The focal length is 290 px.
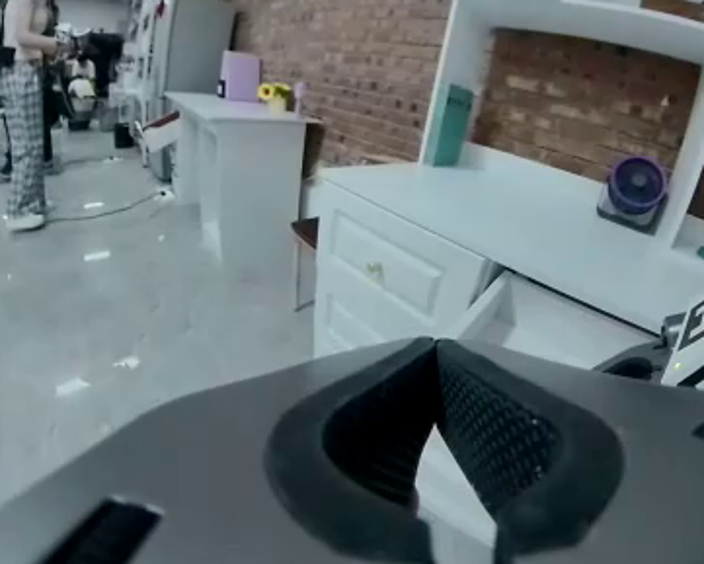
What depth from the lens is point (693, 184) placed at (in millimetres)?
325

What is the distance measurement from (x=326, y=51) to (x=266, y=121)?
20.86 inches

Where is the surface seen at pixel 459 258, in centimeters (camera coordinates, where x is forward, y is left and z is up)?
(42.7, -16.0, 3.1)

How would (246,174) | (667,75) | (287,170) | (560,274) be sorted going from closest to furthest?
(560,274) → (667,75) → (246,174) → (287,170)

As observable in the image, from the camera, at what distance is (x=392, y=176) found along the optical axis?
63.5 cm

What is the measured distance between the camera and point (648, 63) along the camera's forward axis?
0.407 meters

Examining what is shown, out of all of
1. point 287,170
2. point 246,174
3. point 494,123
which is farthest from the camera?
point 287,170

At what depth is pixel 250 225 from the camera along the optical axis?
1519 millimetres

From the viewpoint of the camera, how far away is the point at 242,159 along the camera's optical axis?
1.296 m

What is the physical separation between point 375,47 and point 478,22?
60.4 cm

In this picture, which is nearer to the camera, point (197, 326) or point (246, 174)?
point (197, 326)

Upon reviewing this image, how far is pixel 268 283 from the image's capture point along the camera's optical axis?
1493mm

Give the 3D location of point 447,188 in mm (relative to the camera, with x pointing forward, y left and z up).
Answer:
(613, -211, 206)

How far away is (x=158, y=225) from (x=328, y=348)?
1526mm

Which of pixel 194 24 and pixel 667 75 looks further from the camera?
pixel 194 24

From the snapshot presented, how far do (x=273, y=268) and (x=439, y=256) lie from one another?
1277 mm

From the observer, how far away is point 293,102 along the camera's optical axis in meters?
1.564

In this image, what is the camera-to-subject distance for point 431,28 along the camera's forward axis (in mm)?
848

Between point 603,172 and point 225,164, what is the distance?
150.6 cm

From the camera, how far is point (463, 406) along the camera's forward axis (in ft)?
0.290

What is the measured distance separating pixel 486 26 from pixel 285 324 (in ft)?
4.492

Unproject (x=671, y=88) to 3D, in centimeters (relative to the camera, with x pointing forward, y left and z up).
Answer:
(39.3, -89.6, 49.6)
